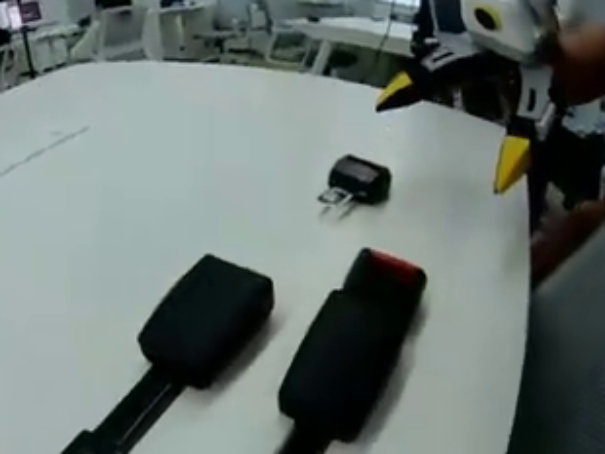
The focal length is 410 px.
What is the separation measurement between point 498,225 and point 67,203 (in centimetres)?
42.3

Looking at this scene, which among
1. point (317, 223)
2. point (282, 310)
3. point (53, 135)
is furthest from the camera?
point (53, 135)

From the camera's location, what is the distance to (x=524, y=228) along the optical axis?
0.392 m

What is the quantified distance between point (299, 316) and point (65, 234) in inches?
8.27

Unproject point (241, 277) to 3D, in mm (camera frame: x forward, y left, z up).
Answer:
(240, 36, -30)

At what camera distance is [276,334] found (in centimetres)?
24.6

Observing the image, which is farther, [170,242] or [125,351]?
[170,242]

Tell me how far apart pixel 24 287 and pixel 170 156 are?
0.742 feet

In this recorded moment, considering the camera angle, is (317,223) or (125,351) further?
(317,223)

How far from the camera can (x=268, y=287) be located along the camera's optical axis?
241mm

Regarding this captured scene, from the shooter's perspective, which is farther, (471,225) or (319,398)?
(471,225)

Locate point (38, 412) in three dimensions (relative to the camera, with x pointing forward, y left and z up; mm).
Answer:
(176, 143, -100)

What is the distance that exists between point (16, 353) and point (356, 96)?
632mm

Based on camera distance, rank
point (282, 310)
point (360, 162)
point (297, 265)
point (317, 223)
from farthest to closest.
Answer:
point (360, 162)
point (317, 223)
point (297, 265)
point (282, 310)

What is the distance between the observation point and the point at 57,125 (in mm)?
523

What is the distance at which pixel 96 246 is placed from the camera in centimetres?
29.8

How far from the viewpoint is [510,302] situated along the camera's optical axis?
0.973 ft

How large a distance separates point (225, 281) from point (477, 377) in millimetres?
170

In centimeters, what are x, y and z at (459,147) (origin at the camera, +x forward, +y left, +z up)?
(54.9, -22.4, 11.6)

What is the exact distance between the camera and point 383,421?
0.204m

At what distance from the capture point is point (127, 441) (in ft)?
0.567

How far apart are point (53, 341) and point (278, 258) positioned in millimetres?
169

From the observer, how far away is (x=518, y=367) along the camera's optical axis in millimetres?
244
